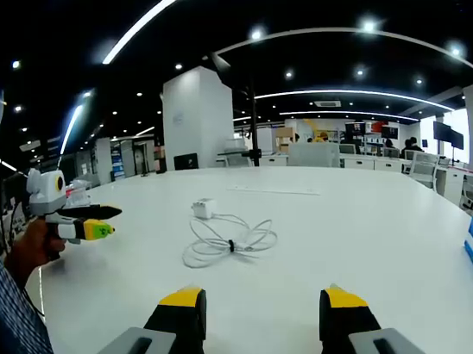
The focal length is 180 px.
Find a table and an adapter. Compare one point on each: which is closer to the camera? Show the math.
Table: pixel (397, 233), depth ≈ 23.6 cm
Adapter: pixel (204, 209), depth ≈ 34.4 cm
Depths: 23.6 < 34.4
Closer to the camera: table
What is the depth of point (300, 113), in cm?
530.3
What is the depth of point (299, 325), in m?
0.120
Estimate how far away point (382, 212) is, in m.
0.327
